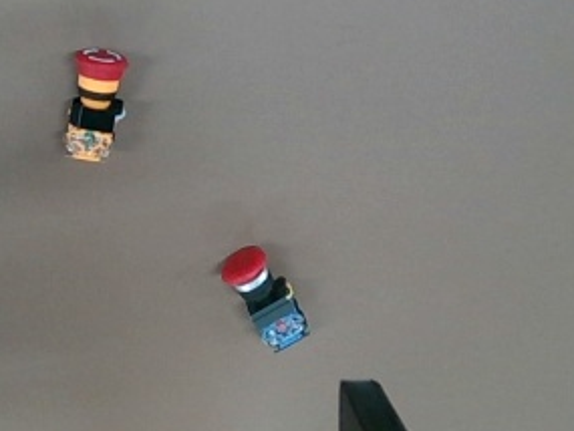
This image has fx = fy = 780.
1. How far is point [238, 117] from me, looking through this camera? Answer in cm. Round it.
Estimated at 58 centimeters.
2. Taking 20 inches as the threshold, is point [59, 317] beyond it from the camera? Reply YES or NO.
YES
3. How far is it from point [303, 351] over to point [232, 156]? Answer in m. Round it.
approx 0.18 meters
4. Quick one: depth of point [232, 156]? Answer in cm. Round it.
59 centimeters from the camera.
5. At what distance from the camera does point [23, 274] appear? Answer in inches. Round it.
The camera is 24 inches from point [23, 274].
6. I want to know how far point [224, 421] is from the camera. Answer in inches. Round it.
Approximately 27 inches.
